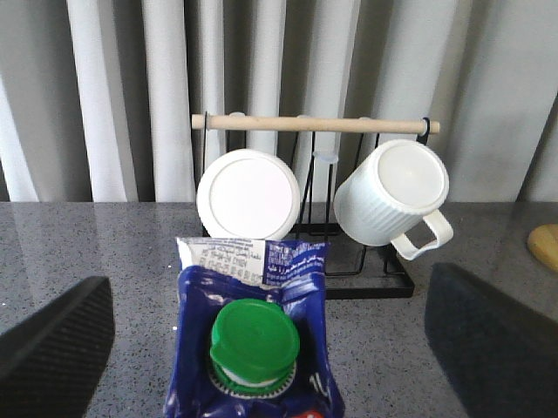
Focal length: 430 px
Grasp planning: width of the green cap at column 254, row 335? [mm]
30
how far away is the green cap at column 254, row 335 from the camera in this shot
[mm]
144
